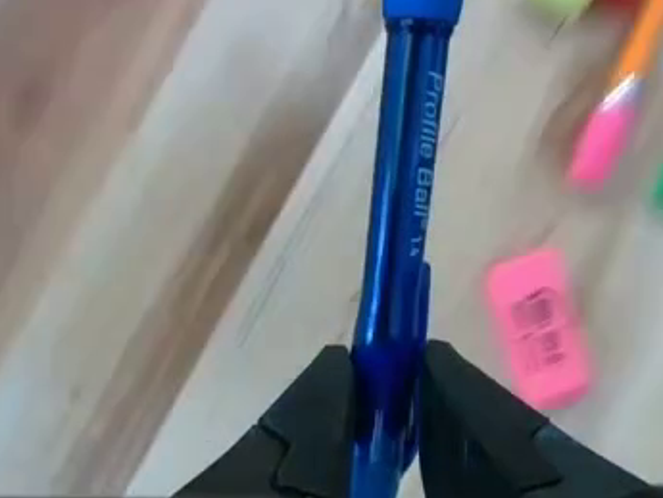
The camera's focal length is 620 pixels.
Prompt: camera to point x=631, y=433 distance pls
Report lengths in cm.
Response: 20

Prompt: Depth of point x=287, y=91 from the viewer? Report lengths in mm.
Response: 171

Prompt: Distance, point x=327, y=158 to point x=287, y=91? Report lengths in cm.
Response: 2

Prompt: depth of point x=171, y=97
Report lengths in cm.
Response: 16

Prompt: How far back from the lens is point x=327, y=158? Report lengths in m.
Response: 0.17

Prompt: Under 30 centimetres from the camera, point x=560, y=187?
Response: Yes.

